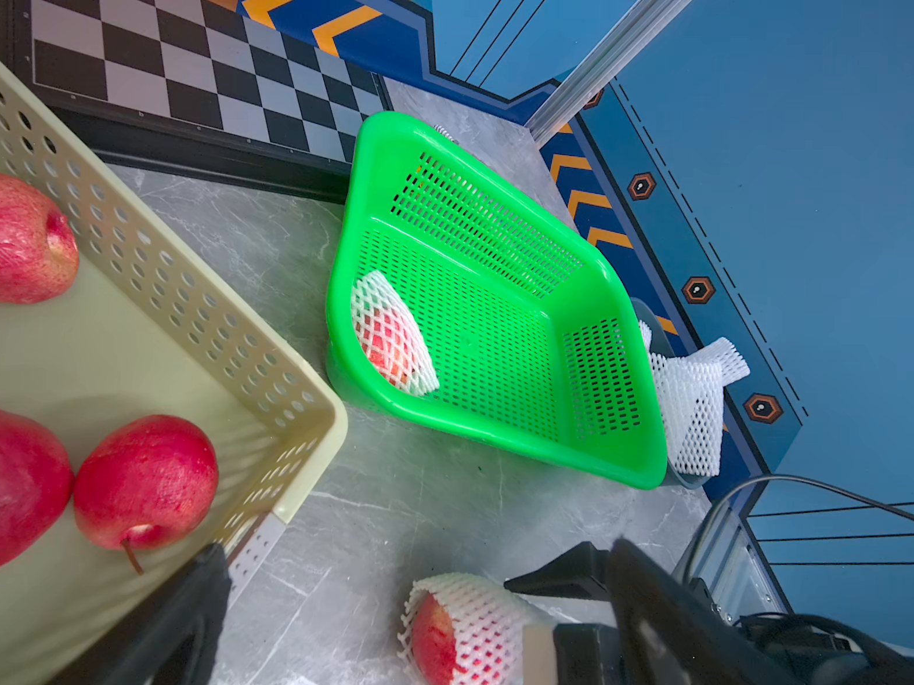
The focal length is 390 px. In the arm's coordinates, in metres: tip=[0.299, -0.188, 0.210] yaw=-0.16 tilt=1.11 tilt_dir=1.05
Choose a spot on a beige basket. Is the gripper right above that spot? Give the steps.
Beige basket: pixel (165, 252)
Where the gripper would land: (235, 574)
Offset right in the picture ≈ -0.083 m
Offset up in the picture ≈ 0.139 m
Picture right, in the arm's axes = (cos(yaw), sin(yaw)) = (cos(-0.16), sin(-0.16)) = (0.987, -0.159)
Picture up, in the arm's axes = (-sin(yaw), cos(yaw)) = (0.159, 0.987)
Move = offset right × picture right + offset up × picture up = -0.083 × (0.987, -0.159) + 0.139 × (0.159, 0.987) = (-0.060, 0.150) m
Goal = tip + move = (0.299, -0.188) + (-0.060, 0.150) = (0.239, -0.038) m
Distance to move = √((-0.060)² + 0.150²) = 0.162 m
Lined up (within 0.02 m)? 0.162 ≥ 0.02, so no
